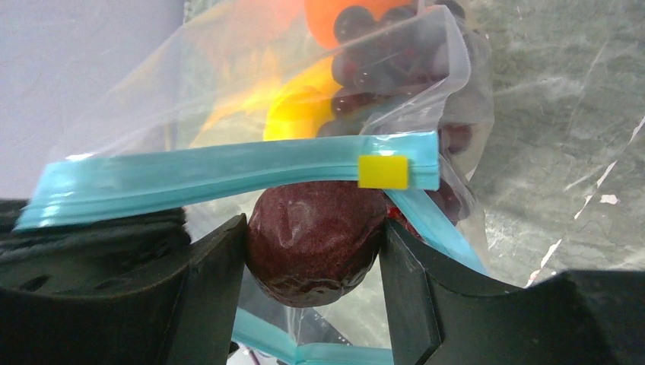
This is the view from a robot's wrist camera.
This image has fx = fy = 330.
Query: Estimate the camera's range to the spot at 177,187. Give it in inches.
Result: 3.3 inches.
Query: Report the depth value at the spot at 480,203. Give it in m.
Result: 0.246 metres.
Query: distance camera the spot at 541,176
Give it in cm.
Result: 21.9 centimetres.
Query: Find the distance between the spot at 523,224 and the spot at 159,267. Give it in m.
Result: 0.233 metres.
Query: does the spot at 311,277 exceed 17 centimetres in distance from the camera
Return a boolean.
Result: False
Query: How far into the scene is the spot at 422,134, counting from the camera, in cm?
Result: 9.0 centimetres.
